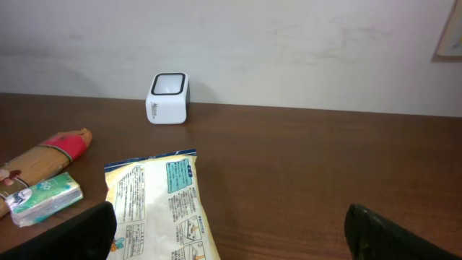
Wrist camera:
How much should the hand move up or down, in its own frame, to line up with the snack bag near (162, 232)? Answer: The gripper should go 5.4 in down.
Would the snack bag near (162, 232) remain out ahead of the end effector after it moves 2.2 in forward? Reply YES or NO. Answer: YES
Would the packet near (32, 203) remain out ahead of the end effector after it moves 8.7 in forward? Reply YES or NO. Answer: NO
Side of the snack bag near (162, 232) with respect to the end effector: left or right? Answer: For the snack bag near (162, 232), it's left.
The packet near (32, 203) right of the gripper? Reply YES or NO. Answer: NO
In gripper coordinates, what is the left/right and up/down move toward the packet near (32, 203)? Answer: It's 9.7 in left and 5.3 in down.
